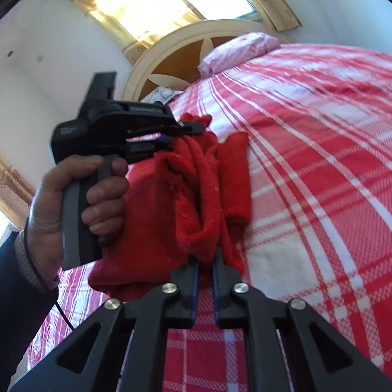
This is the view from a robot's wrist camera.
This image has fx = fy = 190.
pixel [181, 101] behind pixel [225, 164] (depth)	29.8 inches
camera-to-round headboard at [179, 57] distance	51.0 inches
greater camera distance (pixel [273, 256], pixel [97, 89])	pixel [97, 89]
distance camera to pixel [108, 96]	6.2 inches
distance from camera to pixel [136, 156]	9.0 inches
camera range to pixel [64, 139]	4.8 inches
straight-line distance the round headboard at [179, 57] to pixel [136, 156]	62.4 inches
